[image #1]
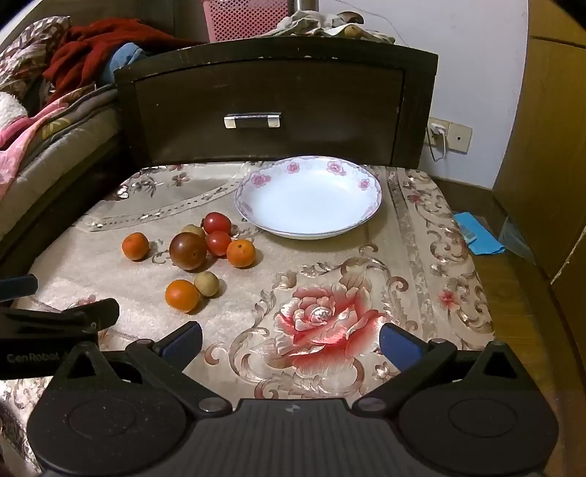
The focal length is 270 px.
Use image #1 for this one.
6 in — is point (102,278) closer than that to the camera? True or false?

False.

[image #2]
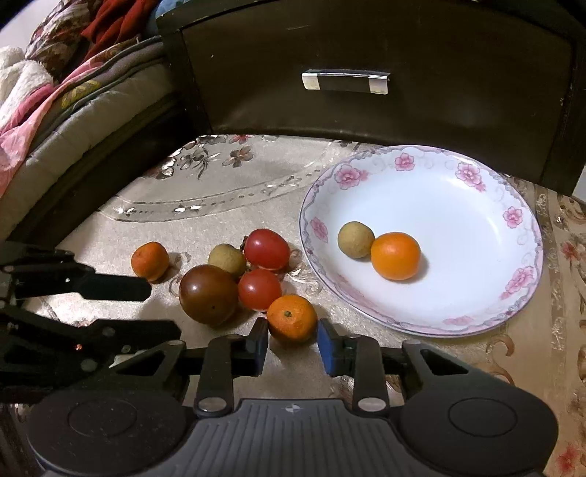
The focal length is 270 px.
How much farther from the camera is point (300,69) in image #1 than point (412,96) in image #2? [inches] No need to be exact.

4 in.

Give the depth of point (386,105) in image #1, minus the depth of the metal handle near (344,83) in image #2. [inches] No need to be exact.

5 in.

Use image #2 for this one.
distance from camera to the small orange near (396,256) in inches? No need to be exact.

6 in.

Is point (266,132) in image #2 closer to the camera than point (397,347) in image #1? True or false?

False.

